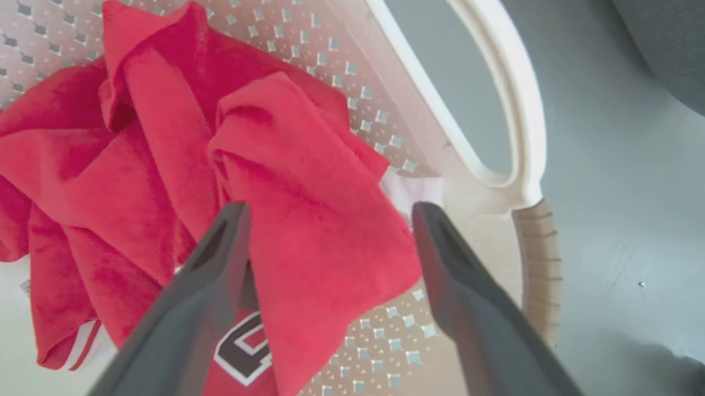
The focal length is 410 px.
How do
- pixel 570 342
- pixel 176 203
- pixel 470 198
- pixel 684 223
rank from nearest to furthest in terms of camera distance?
pixel 176 203, pixel 470 198, pixel 570 342, pixel 684 223

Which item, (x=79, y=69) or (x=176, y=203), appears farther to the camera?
(x=79, y=69)

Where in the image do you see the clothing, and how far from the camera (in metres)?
(183,158), 0.128 metres

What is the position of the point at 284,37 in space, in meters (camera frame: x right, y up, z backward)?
(-0.028, 0.068, -0.166)

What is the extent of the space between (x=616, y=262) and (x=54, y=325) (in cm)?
37.3

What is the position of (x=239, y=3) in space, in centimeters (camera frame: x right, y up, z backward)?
(-4.8, 8.2, -16.4)

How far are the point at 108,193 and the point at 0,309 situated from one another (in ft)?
0.501

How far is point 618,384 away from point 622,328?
1.66 inches

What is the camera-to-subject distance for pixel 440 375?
0.518 feet

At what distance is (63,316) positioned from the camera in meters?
0.181

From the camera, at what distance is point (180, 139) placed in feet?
0.424

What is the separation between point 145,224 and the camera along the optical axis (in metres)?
0.134

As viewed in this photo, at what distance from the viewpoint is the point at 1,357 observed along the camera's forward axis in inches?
8.59

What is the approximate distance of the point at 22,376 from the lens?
0.730 feet

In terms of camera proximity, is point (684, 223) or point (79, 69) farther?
point (684, 223)

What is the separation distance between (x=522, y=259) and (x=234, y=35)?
0.151 meters

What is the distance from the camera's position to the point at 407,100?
0.149 metres

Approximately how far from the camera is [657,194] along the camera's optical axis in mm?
346
